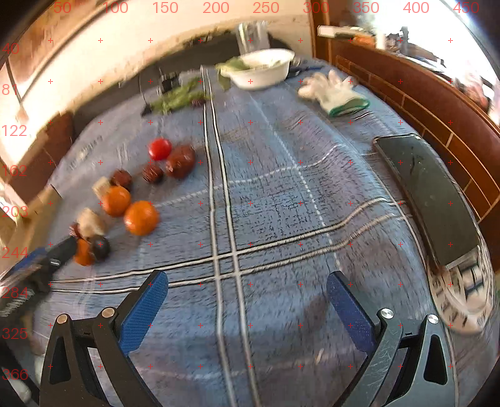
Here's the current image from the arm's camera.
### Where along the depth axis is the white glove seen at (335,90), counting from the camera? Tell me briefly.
I'd say 0.226m.

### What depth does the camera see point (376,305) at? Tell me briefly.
0.087m or so.

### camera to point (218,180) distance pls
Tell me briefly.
I'd estimate 0.186m.

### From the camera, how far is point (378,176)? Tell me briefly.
0.155m, roughly.

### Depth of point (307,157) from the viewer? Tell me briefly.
About 0.182m.

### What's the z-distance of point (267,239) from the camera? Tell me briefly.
About 0.142m.

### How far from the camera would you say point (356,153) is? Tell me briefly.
About 0.170m.

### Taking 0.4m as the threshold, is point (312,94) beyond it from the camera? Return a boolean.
False

